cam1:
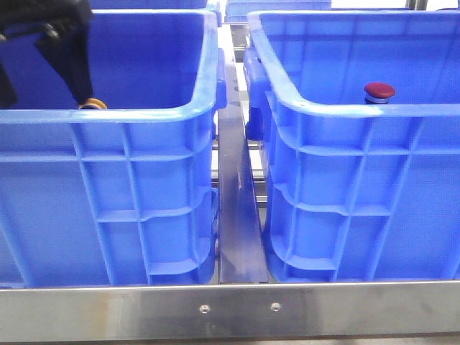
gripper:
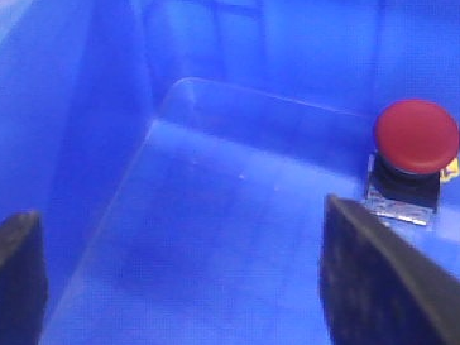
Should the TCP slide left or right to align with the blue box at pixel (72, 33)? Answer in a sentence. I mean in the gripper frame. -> Aligning the TCP with the blue box at pixel (72, 33) requires a shift to the left.
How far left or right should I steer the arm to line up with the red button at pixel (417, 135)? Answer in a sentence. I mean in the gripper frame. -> Lining my fingers up with the red button at pixel (417, 135) takes a sideways move of 10.8 cm to the right.
